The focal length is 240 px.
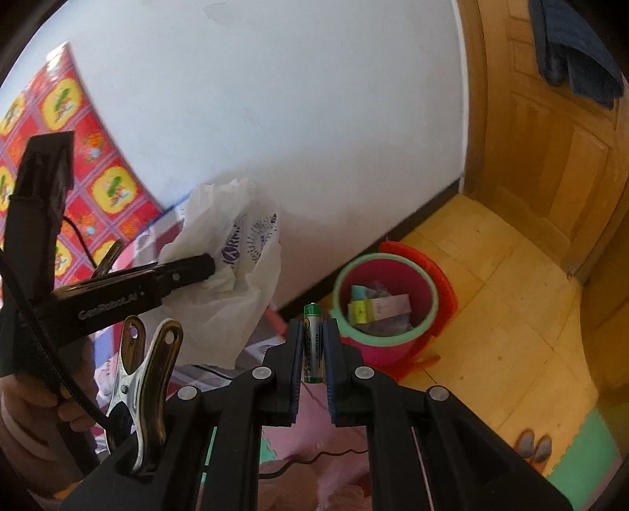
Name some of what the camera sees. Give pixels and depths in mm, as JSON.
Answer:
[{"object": "green battery", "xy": [313, 342], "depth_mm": 108}]

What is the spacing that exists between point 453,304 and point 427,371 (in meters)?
0.53

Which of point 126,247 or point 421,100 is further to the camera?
point 421,100

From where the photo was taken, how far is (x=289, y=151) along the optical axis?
61.6 cm

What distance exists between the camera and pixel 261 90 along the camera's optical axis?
0.46 m

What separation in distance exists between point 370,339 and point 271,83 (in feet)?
2.05

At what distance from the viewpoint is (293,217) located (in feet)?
2.55

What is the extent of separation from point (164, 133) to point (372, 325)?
670 mm

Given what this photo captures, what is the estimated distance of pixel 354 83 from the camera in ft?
1.82

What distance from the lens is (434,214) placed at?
129.0 cm

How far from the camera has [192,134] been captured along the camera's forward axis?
0.45 m

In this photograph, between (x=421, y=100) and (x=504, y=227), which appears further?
(x=504, y=227)

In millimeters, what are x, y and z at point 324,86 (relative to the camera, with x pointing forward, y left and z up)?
(524, -23, 476)

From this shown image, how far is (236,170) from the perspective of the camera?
1.867ft

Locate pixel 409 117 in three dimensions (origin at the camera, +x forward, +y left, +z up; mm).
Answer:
(742, -351, 549)

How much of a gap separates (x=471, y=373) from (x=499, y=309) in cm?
34.0

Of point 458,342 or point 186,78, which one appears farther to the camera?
point 458,342

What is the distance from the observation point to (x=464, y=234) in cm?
116.6
